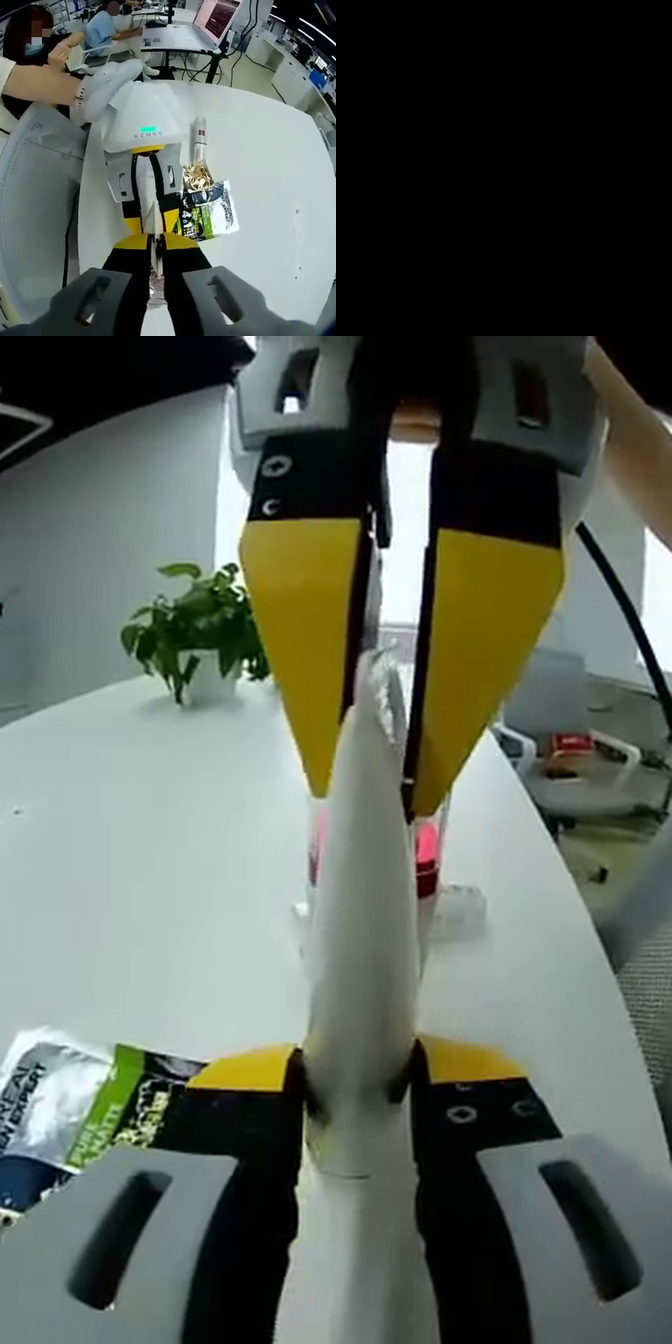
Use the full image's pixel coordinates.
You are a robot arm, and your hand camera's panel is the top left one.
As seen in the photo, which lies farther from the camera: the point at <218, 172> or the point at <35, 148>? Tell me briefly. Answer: The point at <218, 172>, I'd say.
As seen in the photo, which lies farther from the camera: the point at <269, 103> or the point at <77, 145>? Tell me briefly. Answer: The point at <269, 103>, I'd say.
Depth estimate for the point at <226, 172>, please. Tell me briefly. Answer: That's 0.333 m.
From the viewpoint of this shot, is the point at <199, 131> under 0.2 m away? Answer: no
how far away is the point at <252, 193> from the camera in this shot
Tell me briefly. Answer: Close to 0.319 m.
